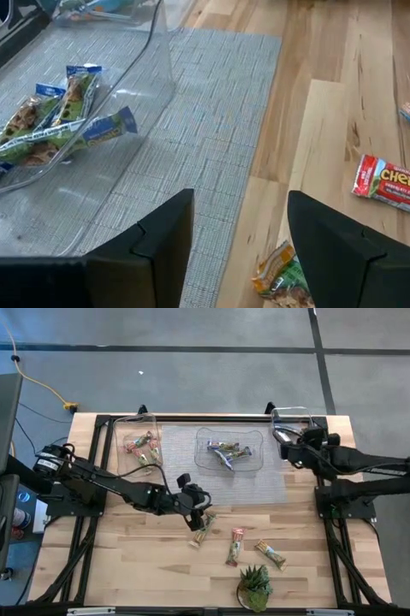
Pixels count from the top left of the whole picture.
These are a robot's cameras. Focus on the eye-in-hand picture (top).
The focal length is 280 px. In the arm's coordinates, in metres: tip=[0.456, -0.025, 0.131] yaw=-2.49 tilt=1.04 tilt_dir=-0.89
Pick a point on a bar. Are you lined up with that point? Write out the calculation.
Bar: pixel (283, 276)
Going straight down, the gripper lands at: (243, 287)
Error right in the image ≈ 0.029 m
Error up in the image ≈ 0.003 m
Image right, in the arm's axes = (cos(yaw), sin(yaw)) = (cos(-2.49), sin(-2.49)) = (-0.795, -0.606)
Image up, in the arm's axes = (-sin(yaw), cos(yaw)) = (0.606, -0.795)
Move = error right · image right + error up · image up = 0.029 · (-0.795, -0.606) + 0.003 · (0.606, -0.795) = (-0.021, -0.020) m
Target = tip + move = (0.456, -0.025) + (-0.021, -0.020) = (0.435, -0.045) m
Distance to move = √((-0.021)² + (-0.020)²) = 0.029 m
Lined up (within 0.02 m)? 0.029 ≥ 0.02, so no
